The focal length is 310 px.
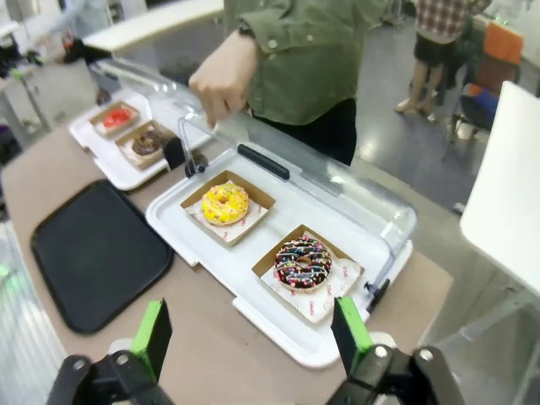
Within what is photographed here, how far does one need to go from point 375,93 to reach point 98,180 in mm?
2563

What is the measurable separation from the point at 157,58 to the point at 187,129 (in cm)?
239.1

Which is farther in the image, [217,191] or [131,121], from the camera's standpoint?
[131,121]

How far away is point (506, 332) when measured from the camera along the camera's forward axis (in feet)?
3.568

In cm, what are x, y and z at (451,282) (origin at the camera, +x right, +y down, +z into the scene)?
(34.4, 13.9, 49.6)

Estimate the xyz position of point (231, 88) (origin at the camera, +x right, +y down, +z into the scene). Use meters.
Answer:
(-0.052, -0.163, 0.388)

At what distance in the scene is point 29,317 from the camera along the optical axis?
56.2cm

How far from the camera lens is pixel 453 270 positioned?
1.323 m

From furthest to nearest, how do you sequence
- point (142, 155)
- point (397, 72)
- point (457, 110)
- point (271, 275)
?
point (397, 72) → point (457, 110) → point (142, 155) → point (271, 275)

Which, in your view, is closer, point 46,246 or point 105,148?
point 46,246

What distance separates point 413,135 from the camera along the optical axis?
2.157m

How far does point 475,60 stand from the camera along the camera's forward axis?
178.6 cm

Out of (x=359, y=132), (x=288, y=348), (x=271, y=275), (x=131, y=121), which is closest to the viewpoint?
(x=288, y=348)

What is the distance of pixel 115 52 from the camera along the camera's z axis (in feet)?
4.112

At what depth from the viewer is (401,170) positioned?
1897mm

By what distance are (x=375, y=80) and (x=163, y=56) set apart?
2070mm

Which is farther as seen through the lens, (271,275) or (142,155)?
(142,155)

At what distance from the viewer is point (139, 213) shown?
60.4 centimetres

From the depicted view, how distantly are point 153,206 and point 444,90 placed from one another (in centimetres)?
289.6

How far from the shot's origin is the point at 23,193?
0.669 meters

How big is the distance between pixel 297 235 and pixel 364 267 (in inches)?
5.27

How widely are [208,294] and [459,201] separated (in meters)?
1.781

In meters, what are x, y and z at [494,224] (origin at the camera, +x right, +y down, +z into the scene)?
(0.525, 0.036, 0.577)
